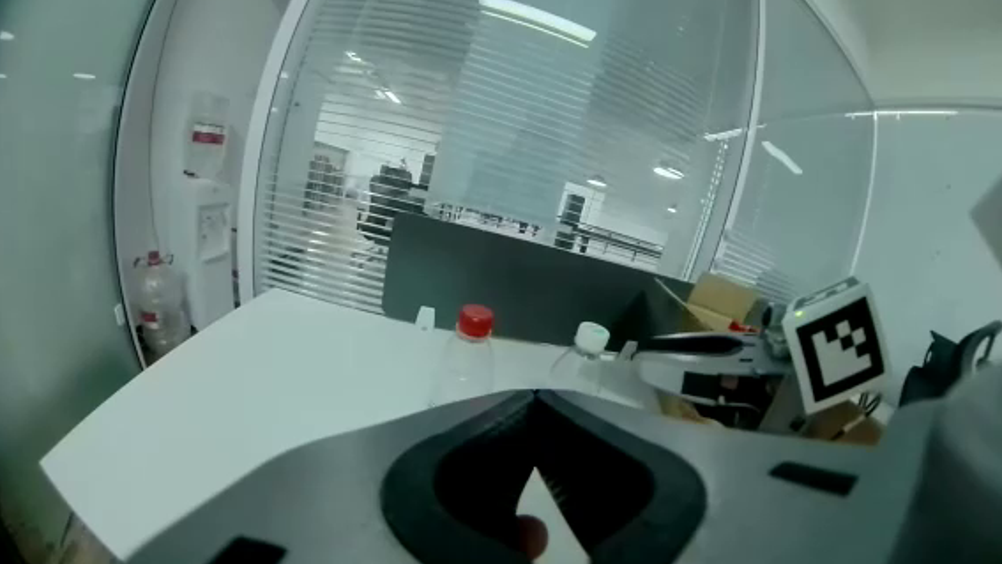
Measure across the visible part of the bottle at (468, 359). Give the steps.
True size ≈ 4.7 cm
Edge pixels: (444, 353), (492, 365)
Size in the image = sqrt((492 - 444)^2 + (365 - 353)^2) = 49 px
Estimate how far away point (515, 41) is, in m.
0.521
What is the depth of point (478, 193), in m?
0.605
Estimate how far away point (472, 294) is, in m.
0.584
